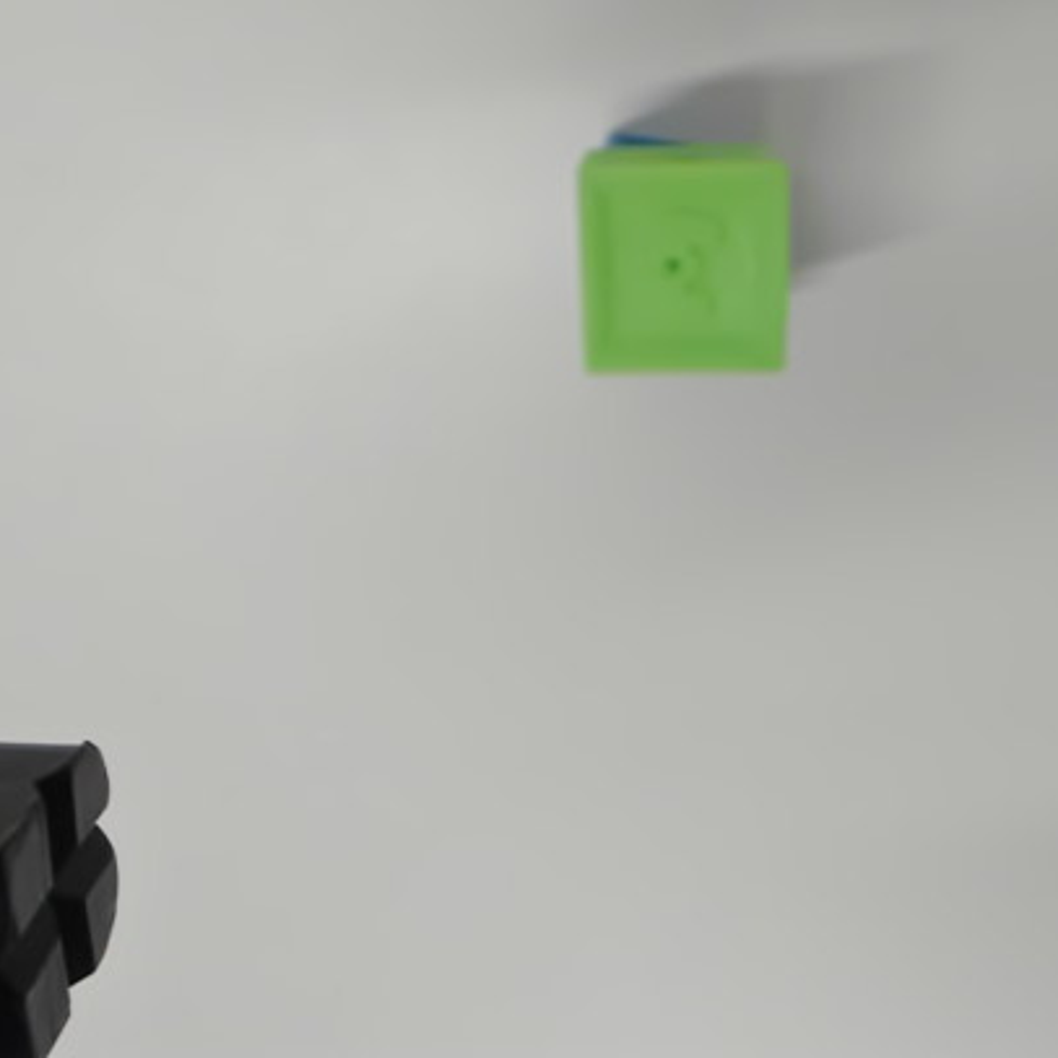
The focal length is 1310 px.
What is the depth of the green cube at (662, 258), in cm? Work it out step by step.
Real size ≈ 5.4 cm
Opposite edges: (583, 258), (788, 258)
Apparent size = 788 - 583 = 205 px
Depth = focal length × real size / apparent size = 1310 × 5.4 / 205 = 34.5 cm
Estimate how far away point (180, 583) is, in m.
0.488
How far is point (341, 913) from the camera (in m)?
0.530
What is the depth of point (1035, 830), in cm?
51.1
